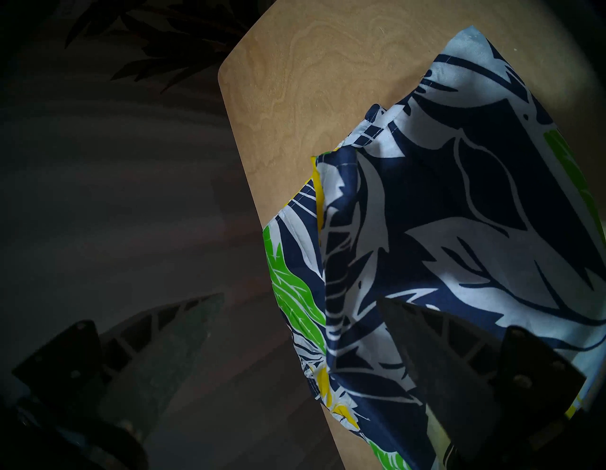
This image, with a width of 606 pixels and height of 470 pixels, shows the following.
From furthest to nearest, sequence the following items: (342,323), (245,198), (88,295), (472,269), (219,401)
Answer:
1. (245,198)
2. (219,401)
3. (88,295)
4. (342,323)
5. (472,269)

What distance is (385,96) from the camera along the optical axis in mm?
180

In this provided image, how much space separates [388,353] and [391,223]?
9.9 cm

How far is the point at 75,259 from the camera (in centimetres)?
48.0

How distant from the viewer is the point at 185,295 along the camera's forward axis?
26.38 inches

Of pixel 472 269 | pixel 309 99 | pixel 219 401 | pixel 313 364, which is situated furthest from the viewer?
pixel 219 401

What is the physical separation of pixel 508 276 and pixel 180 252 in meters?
0.756

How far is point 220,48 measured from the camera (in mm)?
712

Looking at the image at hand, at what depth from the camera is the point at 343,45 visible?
193 millimetres

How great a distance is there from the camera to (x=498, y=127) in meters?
0.108

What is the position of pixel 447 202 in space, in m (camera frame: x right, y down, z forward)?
(0.100, -0.021, 0.148)

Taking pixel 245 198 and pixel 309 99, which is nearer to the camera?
pixel 309 99

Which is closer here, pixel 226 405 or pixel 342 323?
pixel 342 323

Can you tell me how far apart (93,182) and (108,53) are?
513mm

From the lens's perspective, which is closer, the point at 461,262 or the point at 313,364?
the point at 461,262

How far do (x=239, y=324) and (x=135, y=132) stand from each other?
2.373ft

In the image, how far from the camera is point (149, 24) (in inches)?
20.37

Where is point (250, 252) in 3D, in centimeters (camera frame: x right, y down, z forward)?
(-18.9, 7.2, 88.7)

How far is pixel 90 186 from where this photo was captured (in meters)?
0.541

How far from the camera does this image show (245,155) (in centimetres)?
29.9

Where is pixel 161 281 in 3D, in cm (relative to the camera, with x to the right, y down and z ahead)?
(-39.7, 13.7, 62.8)

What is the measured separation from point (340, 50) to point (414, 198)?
0.516ft

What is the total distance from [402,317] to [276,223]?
203mm
